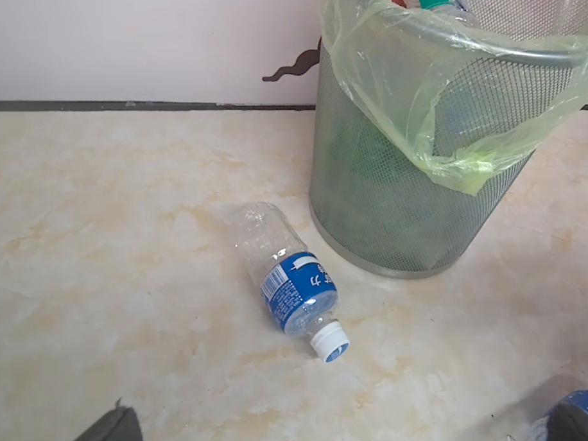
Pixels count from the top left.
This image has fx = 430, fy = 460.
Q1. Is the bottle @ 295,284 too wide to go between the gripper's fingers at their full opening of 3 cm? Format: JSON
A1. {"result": true}

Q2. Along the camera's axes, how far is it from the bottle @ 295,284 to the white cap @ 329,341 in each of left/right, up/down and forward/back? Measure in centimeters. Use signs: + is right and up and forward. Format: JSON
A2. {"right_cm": 3.1, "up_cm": -4.4, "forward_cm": -1.0}

